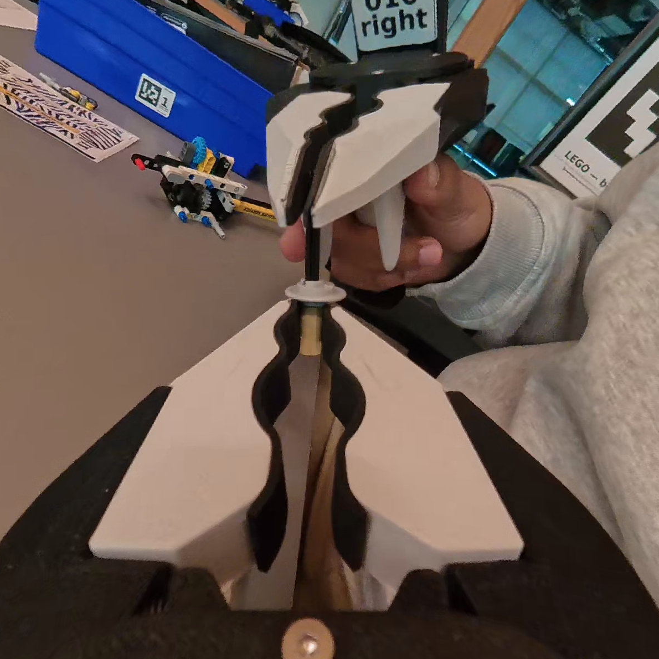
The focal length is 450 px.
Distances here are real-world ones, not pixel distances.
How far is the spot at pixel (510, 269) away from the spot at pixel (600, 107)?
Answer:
~0.602 metres
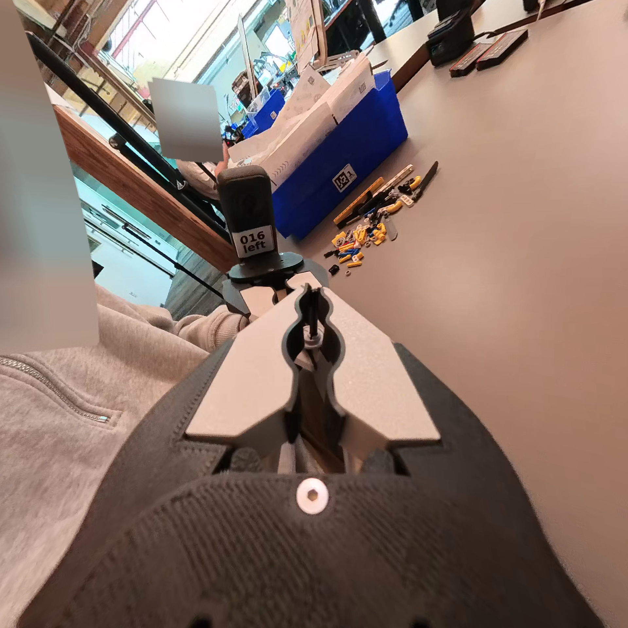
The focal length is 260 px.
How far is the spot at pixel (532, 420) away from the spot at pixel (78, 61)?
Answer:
~6.855 metres
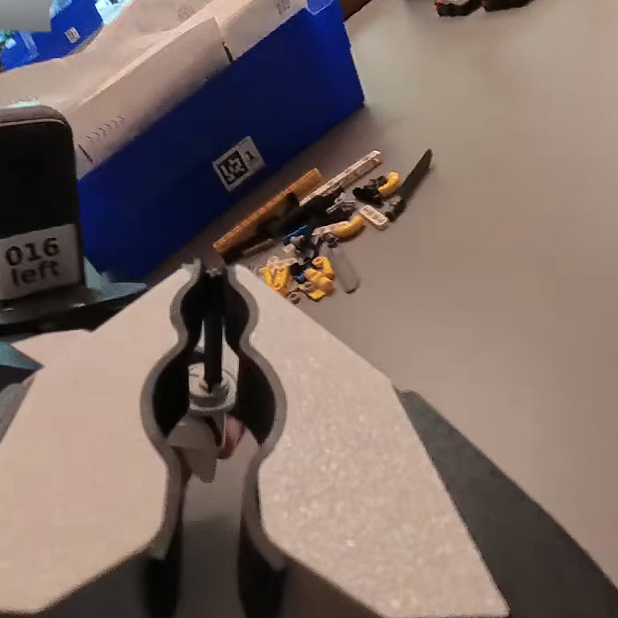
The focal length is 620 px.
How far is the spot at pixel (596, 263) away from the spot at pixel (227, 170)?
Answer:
~0.307 metres
